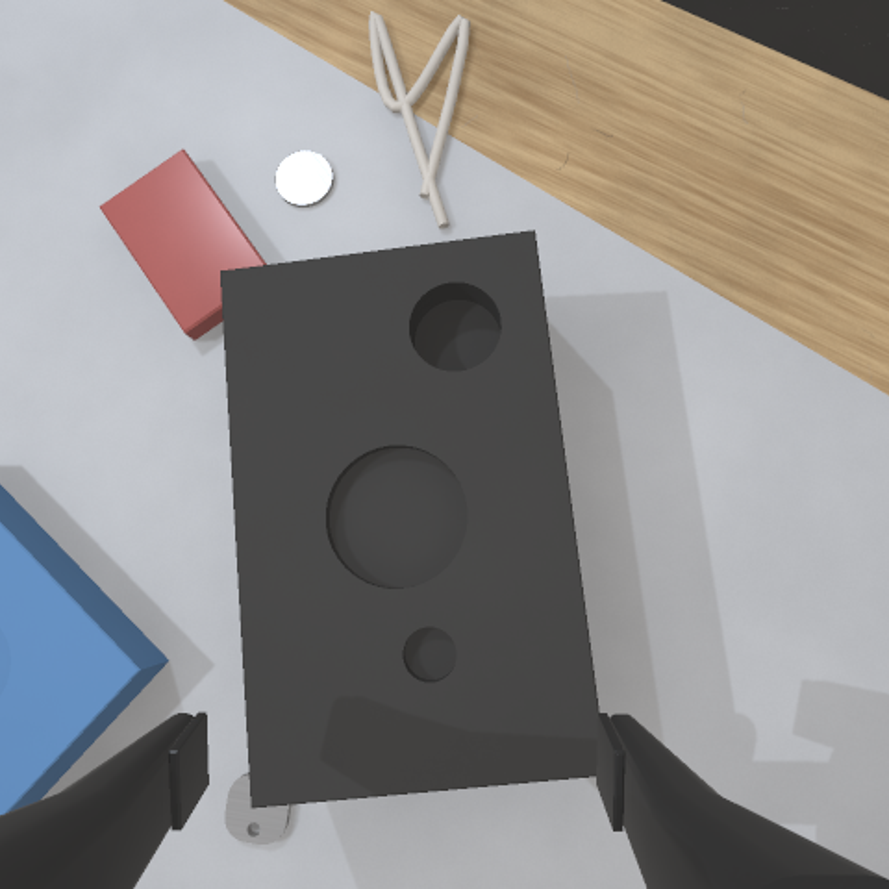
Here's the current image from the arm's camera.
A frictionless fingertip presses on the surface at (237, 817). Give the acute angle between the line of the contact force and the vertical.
around 1°
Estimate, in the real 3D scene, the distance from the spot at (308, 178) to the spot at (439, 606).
around 15.8 centimetres
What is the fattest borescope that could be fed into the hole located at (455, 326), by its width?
around 2.4 centimetres
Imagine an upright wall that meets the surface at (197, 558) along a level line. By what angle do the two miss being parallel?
around 90°
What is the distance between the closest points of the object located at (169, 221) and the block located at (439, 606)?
around 1.3 centimetres
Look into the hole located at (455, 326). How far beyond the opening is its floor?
around 1.3 centimetres
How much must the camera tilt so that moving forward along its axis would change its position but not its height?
around 80°
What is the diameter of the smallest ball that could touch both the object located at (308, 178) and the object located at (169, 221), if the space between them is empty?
around 1.8 centimetres
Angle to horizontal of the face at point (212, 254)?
around 0°
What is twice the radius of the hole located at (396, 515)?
around 3.6 centimetres
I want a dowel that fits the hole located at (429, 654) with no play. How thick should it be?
around 1.3 centimetres
